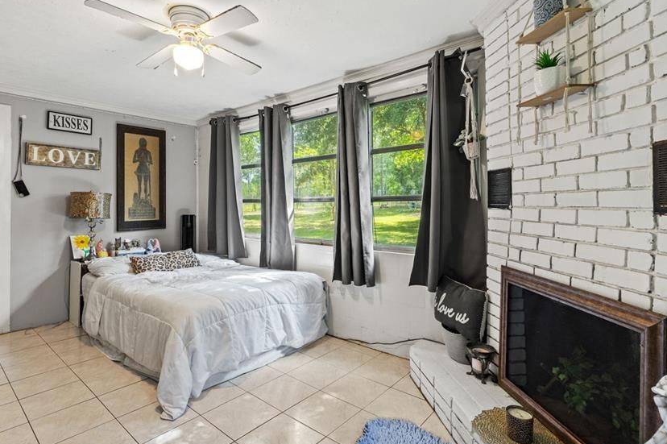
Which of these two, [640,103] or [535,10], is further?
[535,10]

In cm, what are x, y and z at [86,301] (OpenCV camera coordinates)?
(-240, 76, 341)

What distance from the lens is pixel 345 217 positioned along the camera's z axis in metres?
3.18

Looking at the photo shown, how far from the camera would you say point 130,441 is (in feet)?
6.40

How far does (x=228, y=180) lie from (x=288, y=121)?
1107 millimetres

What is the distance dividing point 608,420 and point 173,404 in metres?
2.19

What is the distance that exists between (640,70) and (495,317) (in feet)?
4.72

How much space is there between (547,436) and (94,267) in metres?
3.77

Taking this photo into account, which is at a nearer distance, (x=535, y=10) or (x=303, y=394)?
(x=535, y=10)

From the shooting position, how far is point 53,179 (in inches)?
144

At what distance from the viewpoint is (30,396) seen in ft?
7.79

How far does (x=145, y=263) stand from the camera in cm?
352

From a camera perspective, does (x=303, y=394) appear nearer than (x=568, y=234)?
No

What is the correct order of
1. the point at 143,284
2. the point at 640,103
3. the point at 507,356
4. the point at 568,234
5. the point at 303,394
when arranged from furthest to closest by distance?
the point at 143,284 → the point at 303,394 → the point at 507,356 → the point at 568,234 → the point at 640,103

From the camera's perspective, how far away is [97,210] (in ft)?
11.9

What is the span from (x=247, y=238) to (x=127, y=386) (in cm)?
212

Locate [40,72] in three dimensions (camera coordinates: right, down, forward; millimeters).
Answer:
(-2553, -1309, 2934)

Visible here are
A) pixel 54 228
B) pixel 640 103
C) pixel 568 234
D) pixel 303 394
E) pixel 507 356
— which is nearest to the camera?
pixel 640 103

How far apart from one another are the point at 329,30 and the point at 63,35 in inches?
71.2

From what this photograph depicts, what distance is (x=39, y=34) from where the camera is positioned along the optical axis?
7.41 ft

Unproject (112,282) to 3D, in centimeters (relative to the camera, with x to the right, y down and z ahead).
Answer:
(-196, 53, 311)

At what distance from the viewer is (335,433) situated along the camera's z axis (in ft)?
6.79

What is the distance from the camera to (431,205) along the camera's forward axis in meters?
2.60
